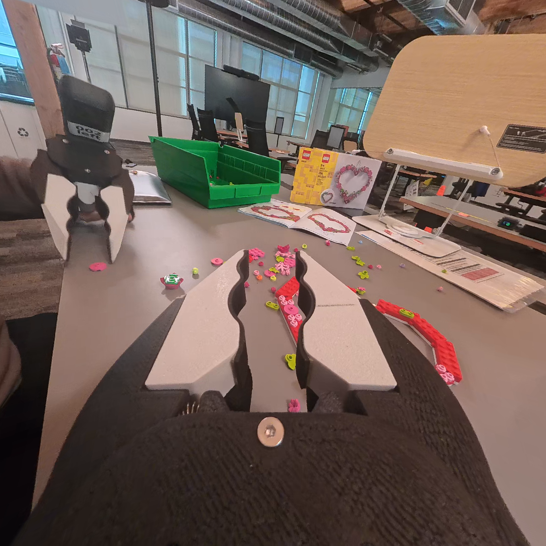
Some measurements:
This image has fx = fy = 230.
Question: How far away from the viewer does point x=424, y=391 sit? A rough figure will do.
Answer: Looks like 0.06 m.

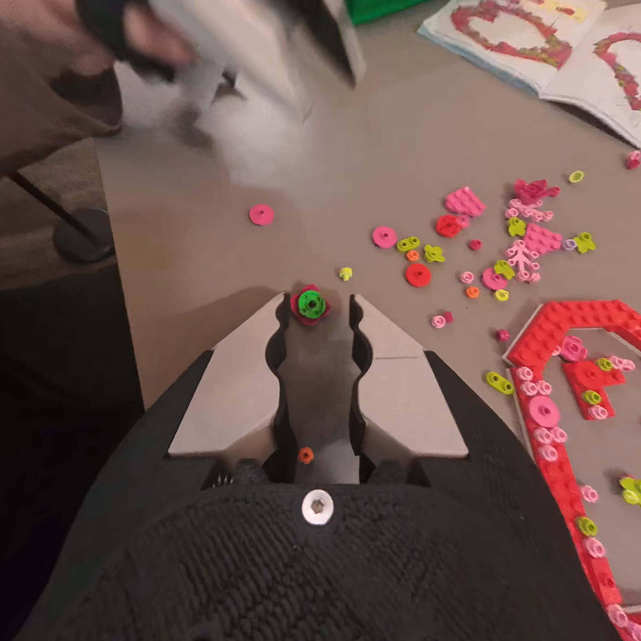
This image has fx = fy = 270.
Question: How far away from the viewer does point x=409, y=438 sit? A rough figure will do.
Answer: Looks like 0.07 m.

